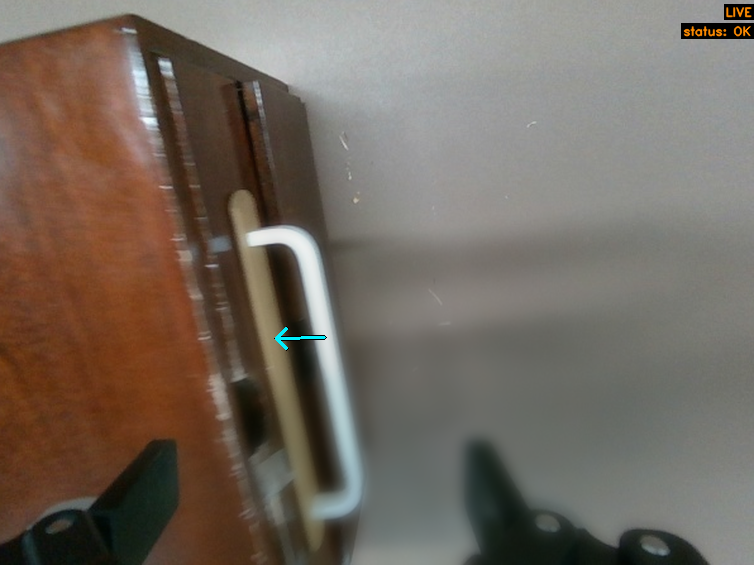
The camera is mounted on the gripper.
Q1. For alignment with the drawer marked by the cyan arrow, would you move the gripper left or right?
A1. left

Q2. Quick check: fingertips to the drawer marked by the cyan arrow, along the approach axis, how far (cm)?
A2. 8.2

